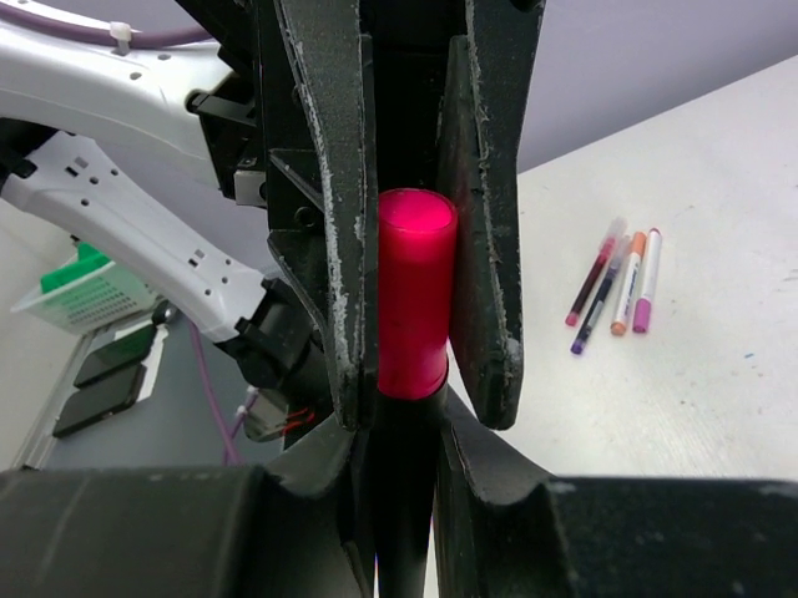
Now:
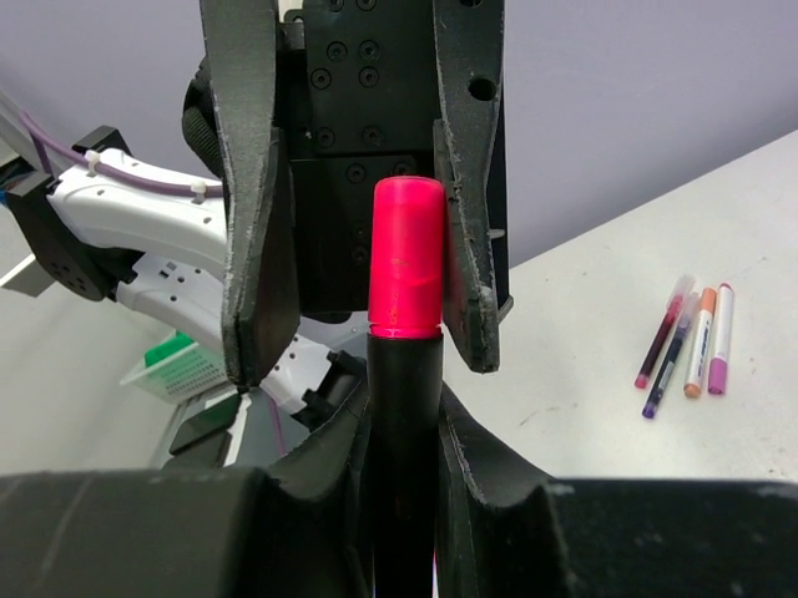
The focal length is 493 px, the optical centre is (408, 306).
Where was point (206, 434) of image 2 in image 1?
[116, 366]
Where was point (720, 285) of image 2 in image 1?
[650, 230]
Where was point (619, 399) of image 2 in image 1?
[549, 335]
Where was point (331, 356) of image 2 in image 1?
[265, 284]
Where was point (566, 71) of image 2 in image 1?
out of view
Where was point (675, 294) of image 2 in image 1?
[608, 237]
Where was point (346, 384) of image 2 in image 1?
[278, 313]
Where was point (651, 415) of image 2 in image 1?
[579, 351]
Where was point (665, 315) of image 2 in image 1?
[597, 257]
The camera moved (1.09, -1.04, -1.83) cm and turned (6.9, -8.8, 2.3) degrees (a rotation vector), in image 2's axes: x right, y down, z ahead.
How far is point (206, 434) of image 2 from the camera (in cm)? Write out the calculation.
In image 1: (116, 366)
Lens distortion: small
With the camera's turn undone = (116, 366) rotated by (-6.9, 8.8, -2.3) degrees = (209, 430)
Disparity in y = 430 - 434 = -4 px, too small to triangulate
Depth: about 81.9 cm
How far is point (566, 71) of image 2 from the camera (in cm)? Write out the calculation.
In image 1: out of view, so can't triangulate
Depth: about 57.1 cm
